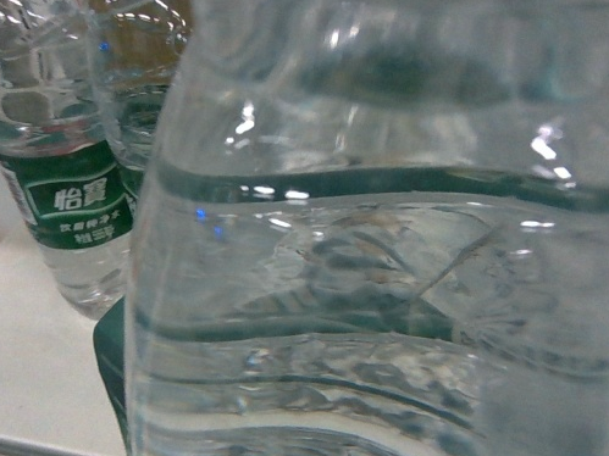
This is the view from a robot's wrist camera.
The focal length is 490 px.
What's the camera depth reading for point [0, 5]?
0.196 metres.
Point [320, 450] vs point [87, 292]: is the first one farther from the camera? (yes/no)
No.
What depth does the camera see point [76, 334] at?
0.276 metres, roughly.
What's the straight distance from point [105, 223] over to point [87, 292]?
It's about 0.054 metres.
Determine whether point [93, 231] is located at a distance greater than 0.6 metres from the camera. (yes/no)
No.
